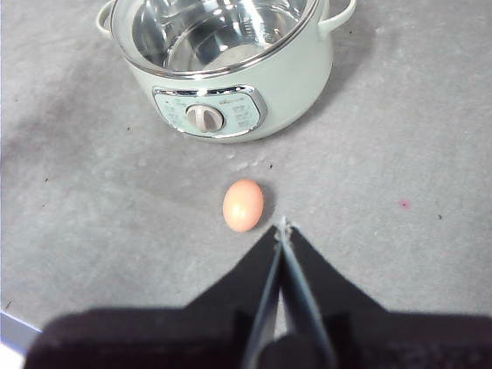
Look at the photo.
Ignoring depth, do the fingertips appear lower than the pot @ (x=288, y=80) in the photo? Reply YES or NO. YES.
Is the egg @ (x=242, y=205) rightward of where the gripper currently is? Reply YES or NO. NO
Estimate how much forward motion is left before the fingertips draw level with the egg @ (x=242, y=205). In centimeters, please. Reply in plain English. Counting only the direction the gripper points, the egg @ (x=242, y=205) is ahead of the jaw tips by 25.1 cm.
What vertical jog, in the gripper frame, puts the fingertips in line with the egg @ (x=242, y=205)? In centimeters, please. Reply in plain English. The up/down offset of the egg @ (x=242, y=205) from the tool axis, in the gripper's frame, is 12.3 cm down.
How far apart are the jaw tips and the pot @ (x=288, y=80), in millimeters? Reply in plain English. The distance separating the pot @ (x=288, y=80) from the fingertips is 303 mm.
